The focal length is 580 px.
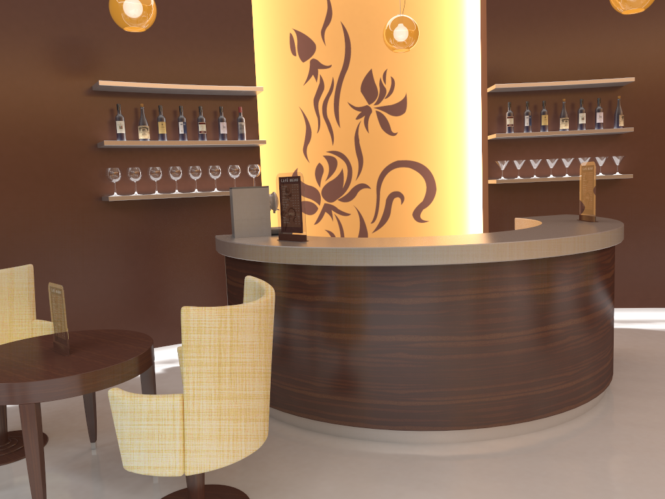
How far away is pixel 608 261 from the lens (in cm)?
354

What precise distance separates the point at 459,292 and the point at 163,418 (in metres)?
1.61

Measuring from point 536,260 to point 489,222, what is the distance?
8.57 feet

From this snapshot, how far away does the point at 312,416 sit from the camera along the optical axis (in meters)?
3.32

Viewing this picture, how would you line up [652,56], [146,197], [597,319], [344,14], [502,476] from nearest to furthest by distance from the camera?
[502,476]
[597,319]
[146,197]
[652,56]
[344,14]

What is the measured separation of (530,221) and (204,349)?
312cm

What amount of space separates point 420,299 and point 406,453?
32.3 inches

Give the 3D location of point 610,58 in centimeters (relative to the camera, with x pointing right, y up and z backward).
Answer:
(263, 180, -543)

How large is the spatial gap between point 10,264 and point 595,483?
4.06 m

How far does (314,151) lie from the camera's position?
604 centimetres

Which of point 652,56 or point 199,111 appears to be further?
point 652,56

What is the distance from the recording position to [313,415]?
331 cm

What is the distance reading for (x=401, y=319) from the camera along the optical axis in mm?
3060

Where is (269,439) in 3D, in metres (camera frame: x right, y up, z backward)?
(-0.36, -1.09, -3.29)

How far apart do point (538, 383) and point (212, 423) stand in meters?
1.88

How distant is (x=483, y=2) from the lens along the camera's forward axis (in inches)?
217

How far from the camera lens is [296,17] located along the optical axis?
5.87 meters

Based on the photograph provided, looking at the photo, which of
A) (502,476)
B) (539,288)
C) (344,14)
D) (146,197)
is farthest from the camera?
(344,14)

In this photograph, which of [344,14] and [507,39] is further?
[344,14]

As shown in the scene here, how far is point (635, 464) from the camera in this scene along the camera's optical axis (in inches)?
112

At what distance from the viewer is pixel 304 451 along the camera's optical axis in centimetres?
312

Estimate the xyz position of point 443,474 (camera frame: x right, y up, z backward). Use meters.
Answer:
(0.55, -1.10, -2.82)

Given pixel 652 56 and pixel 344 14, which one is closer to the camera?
pixel 652 56
